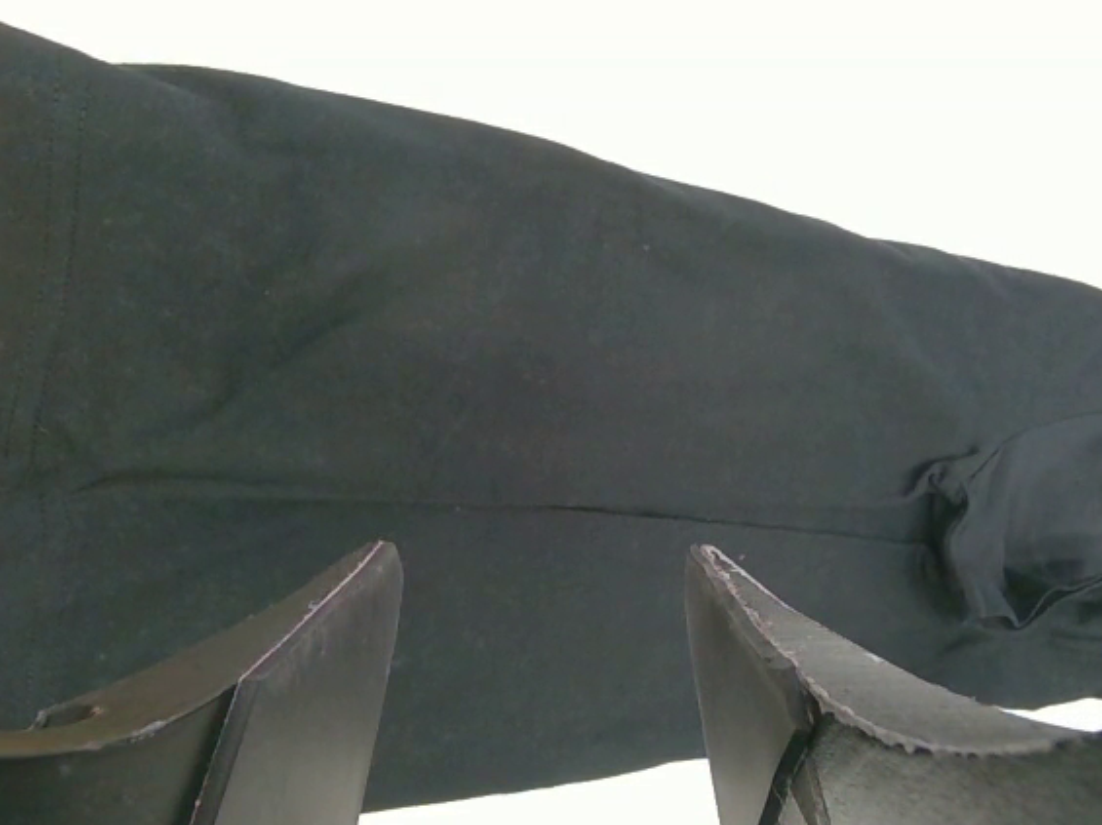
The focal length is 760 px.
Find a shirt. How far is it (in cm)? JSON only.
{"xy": [533, 348], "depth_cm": 28.1}
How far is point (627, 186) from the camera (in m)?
0.290
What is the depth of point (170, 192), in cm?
20.7
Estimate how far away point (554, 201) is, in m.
0.278
